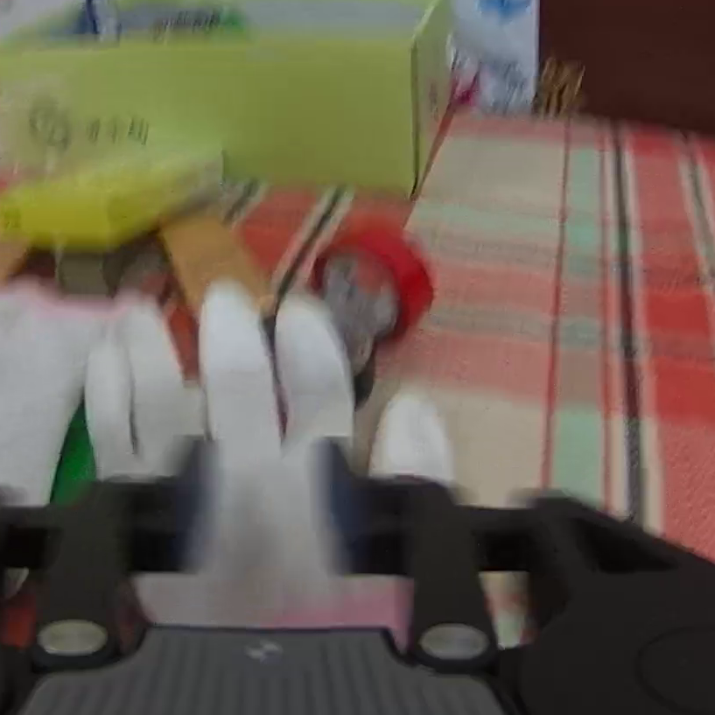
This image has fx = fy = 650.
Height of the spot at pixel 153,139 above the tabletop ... 28 mm
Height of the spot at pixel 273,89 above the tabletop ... 61 mm
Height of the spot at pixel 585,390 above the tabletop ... 0 mm
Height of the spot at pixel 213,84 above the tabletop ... 63 mm
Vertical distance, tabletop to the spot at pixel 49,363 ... 55 mm
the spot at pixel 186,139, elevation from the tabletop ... 29 mm
